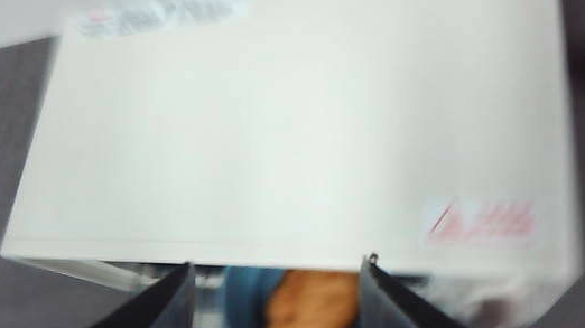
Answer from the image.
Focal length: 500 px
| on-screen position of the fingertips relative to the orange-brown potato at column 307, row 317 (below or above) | above |
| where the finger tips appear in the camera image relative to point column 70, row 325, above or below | above |
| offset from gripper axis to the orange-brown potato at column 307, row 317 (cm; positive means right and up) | [1.6, -13.4] |
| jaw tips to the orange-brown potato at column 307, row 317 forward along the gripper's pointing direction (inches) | 6.3 |
